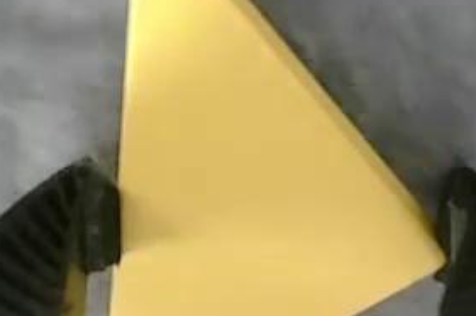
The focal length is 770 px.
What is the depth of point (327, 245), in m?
0.117
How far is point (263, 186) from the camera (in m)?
0.114
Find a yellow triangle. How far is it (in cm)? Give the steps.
Pixel: (268, 223)
Edges: (118, 166), (401, 183)
Span in the image = √((401 − 118)² + (183 − 166)²) = 284 px
Actual span ≈ 4.2 cm
Depth = focal length × actual span / span in the image = 770 × 4.2 / 284 = 11.4 cm
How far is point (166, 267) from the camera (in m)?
0.124
